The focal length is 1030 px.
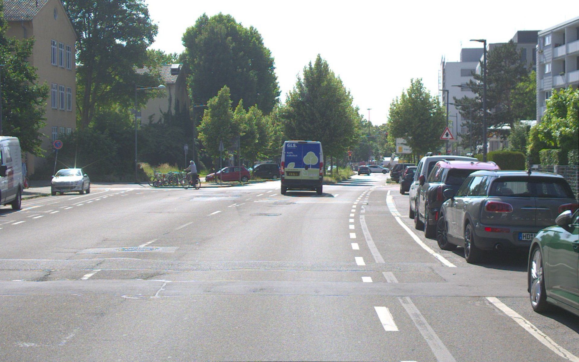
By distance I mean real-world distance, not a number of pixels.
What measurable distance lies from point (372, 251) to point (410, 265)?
88.7 inches

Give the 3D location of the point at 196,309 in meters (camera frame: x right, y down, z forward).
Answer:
(-0.92, 1.32, 10.41)

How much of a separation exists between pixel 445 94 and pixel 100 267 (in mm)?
67526

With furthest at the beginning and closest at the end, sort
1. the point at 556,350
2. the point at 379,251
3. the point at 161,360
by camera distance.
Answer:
the point at 379,251, the point at 556,350, the point at 161,360

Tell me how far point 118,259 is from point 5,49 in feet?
145

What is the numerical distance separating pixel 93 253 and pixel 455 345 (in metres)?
9.04

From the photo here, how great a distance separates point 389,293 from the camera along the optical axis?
11736 millimetres

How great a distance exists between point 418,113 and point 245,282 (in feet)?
223

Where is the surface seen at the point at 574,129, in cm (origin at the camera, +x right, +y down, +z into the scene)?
(870, -143, 3126)

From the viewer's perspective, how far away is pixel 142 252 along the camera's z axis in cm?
1648

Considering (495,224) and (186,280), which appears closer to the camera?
(186,280)

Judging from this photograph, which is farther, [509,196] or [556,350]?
[509,196]

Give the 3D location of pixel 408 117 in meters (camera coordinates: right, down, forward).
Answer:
(9.27, -4.58, 79.47)

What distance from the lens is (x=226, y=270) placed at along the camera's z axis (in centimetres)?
1401

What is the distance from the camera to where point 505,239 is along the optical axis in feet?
50.7

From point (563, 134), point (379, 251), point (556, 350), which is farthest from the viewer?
point (563, 134)

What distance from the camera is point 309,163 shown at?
1932 inches

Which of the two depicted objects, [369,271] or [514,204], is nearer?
[369,271]

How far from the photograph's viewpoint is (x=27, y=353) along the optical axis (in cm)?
799

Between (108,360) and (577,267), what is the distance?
4342mm

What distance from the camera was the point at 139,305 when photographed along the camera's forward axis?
10.6 meters

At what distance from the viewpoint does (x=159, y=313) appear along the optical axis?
10.1 meters

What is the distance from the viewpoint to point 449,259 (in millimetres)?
15921
